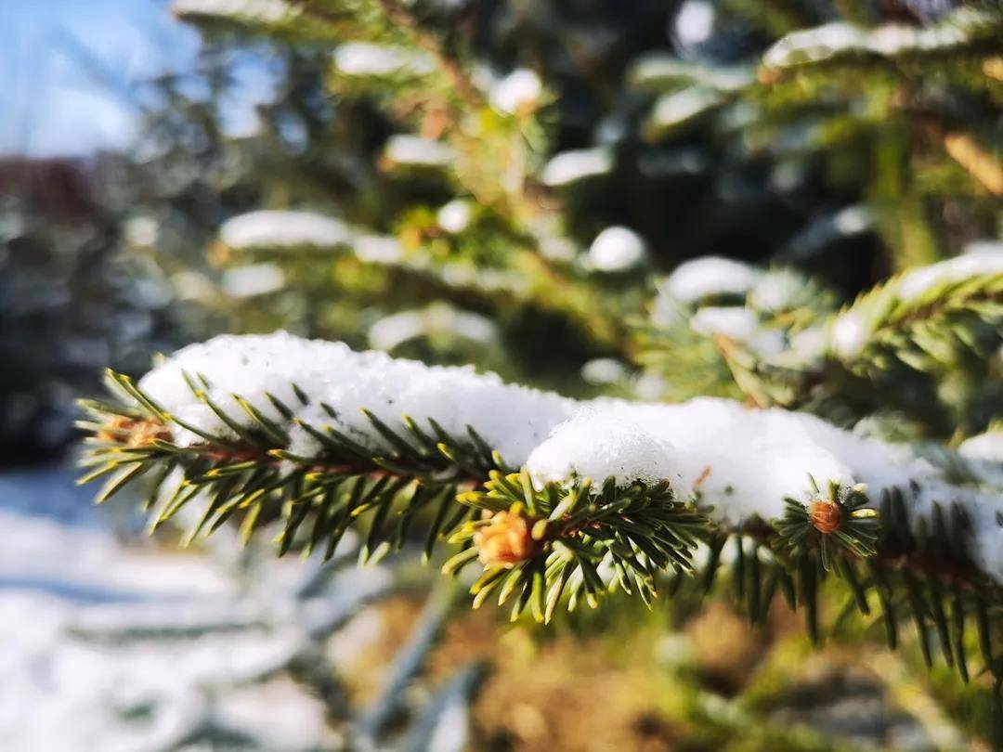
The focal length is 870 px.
Question: At what distance from the camera does the brown bud at (134, 431) appear? A rough figure will do. Spell it out.
Answer: one hundred fifty-nine millimetres

Question: At what distance from the camera does point (333, 418) appear? A rough figure will do. Spell it out.
Answer: one hundred sixty millimetres

Question: At what distance from the camera does point (933, 586) appear? A rough figure will do. Spell it out.
Answer: one hundred sixty-seven millimetres

Question: At what distance from the camera does point (476, 451) appear? A rough figure will do. Spell it out.
Answer: one hundred sixty-five millimetres

Question: At what distance from the camera does point (546, 493) appear? A rough figure will do. Spell it out.
Answer: one hundred thirty-nine millimetres

